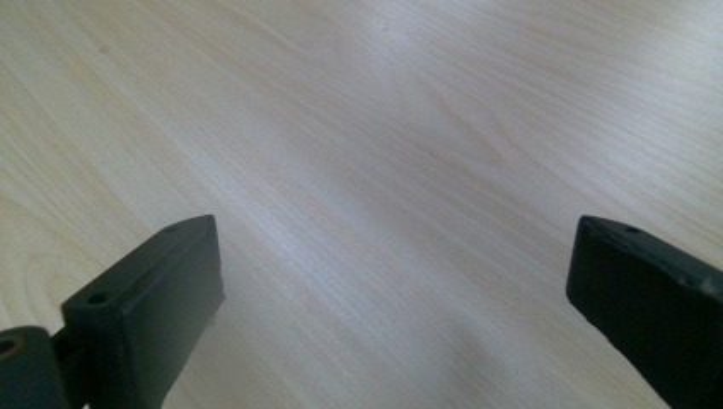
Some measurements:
Input: What's the depth to the point at (239,67), in cm?
Output: 20.0 cm
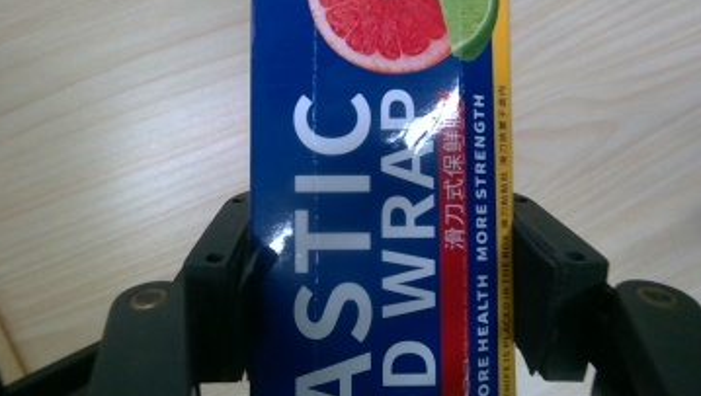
Input: What's the depth to the point at (567,84), in cm?
Output: 25.5 cm
